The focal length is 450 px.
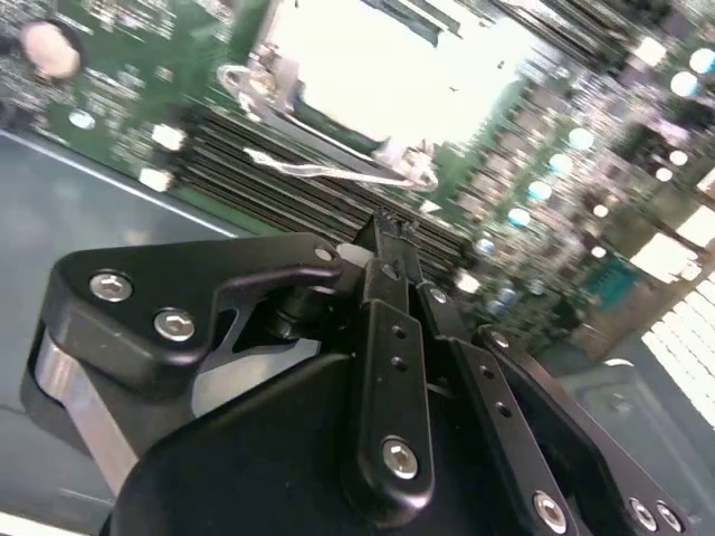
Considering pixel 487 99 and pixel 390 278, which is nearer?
pixel 390 278

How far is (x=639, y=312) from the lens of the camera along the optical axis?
205mm

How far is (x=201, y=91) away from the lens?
184 millimetres

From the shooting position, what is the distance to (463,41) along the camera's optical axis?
0.554ft

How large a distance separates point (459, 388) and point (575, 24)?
0.153 meters

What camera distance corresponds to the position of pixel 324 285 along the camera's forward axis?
0.108 metres

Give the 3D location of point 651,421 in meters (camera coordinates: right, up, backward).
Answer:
(0.115, -0.060, -0.170)

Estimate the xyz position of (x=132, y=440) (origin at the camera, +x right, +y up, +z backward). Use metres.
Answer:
(-0.031, -0.024, -0.061)

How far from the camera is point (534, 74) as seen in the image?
6.99 inches

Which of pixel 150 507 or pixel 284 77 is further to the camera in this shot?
pixel 284 77

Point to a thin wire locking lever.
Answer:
[335,171]

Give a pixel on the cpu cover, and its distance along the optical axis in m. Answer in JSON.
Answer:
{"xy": [273, 73], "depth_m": 0.174}

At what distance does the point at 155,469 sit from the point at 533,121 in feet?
0.604

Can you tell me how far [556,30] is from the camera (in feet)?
0.552

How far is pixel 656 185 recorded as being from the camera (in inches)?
7.87

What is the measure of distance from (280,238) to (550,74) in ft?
0.456

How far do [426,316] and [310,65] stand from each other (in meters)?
0.113

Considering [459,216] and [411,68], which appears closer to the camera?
[411,68]

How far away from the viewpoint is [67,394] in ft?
0.233
